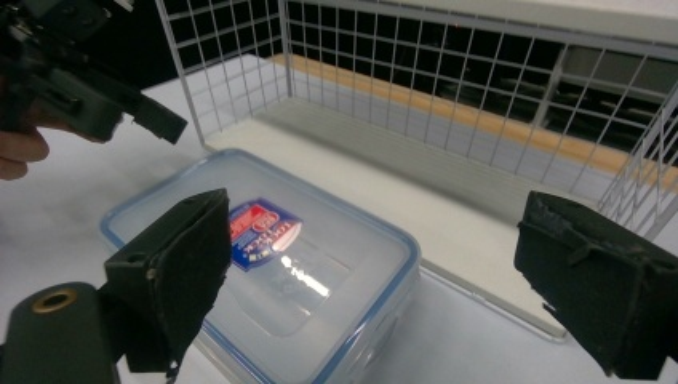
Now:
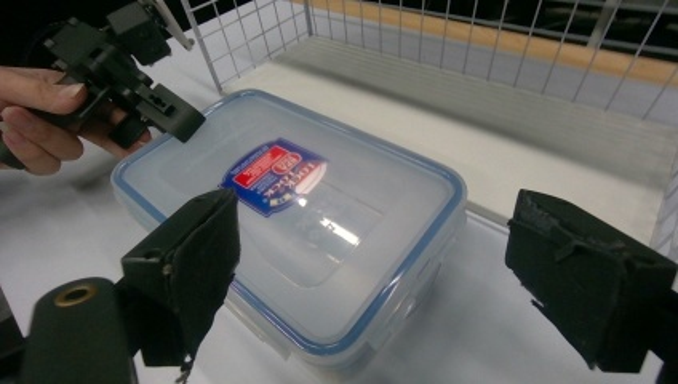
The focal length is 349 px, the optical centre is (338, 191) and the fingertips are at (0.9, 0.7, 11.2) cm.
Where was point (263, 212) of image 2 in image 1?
[242, 266]
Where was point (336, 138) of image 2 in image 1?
[310, 200]
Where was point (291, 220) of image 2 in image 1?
[268, 274]
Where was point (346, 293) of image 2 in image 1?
[314, 342]
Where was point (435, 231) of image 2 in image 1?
[394, 288]
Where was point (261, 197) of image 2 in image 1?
[241, 252]
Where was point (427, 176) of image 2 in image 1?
[388, 239]
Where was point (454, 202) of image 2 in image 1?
[411, 262]
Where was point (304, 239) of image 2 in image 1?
[279, 292]
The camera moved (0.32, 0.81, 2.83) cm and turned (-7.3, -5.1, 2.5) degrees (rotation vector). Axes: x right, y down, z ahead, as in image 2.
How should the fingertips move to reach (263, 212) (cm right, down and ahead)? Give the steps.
Match in image 1: (242, 266)
Lens distortion: small
Corrected for the turn = (242, 266) rotated by (7.3, 5.1, -2.5) degrees = (278, 223)
Disparity in x = 278 − 263 = 15 px
Pixels from centre = 278 − 338 = -60 px
Depth = (focal length × move right − pixels from centre × move ahead) / disparity = (349 × 0.32 − (-60) × 2.83) / 15 = (111.68 − (-169.8)) / 15 = 281.48 / 15 = 18.8 cm
Right of the camera = (x − centre x) × depth / focal length = (263 − 338) × 18.8 / 349 = -4.0 cm
Down from the camera = (y − centre y) × depth / focal length = (212 − 191) × 18.8 / 349 = 1.1 cm
From the fingertips = (right, down, depth) − fingertips = (-4.0, 1.1, 18.8) − (0.9, 0.7, 11.2) = (-4.9, 0.4, 7.6) cm
Would the fingertips close on that exact spot? no
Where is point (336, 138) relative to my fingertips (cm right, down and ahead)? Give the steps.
Match in image 1: (310, 200)
Lens distortion: small
Corrected for the turn = (310, 200) rotated by (7.3, 5.1, -2.5) degrees = (341, 156)
Disparity in y = 156 − 138 = 18 px
Pixels from centre = 156 − 191 = -35 px
Depth = (focal length × move down − pixels from centre × move ahead) / disparity = (349 × 0.81 − (-35) × 2.83) / 18 = (282.69 − (-99.05)) / 18 = 381.74 / 18 = 21.2 cm
Right of the camera = (x − centre x) × depth / focal length = (336 − 338) × 21.2 / 349 = -0.1 cm
Down from the camera = (y − centre y) × depth / focal length = (138 − 191) × 21.2 / 349 = -3.2 cm
From the fingertips = (right, down, depth) − fingertips = (-0.1, -3.2, 21.2) − (0.9, 0.7, 11.2) = (-1.0, -3.9, 10.0) cm
Would the fingertips close on that exact spot? no
